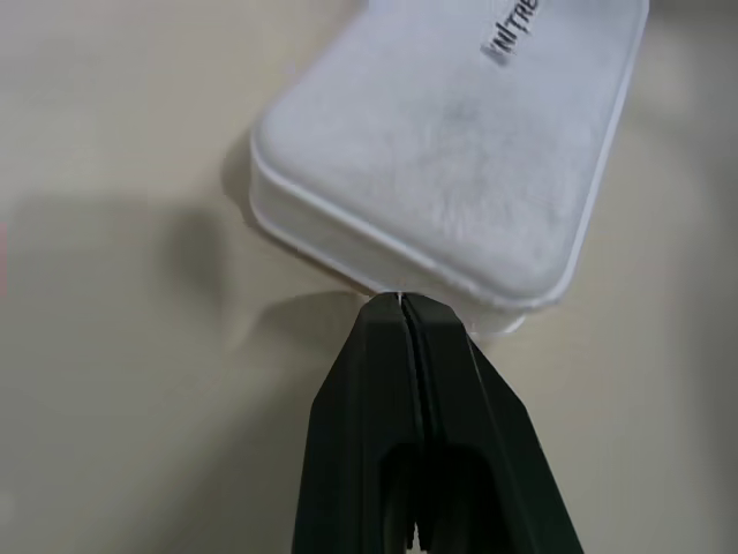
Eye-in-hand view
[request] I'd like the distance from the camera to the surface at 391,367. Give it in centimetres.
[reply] Approximately 6.6 cm.
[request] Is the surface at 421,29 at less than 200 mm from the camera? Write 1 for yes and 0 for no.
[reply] 1
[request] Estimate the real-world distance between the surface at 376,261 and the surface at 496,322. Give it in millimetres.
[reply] It comes to 32 mm.
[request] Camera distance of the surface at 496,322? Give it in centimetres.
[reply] Roughly 10.6 cm.
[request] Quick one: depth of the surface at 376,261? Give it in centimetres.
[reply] Estimated at 10.3 cm.
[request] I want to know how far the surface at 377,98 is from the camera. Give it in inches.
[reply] It's roughly 4.1 in from the lens.
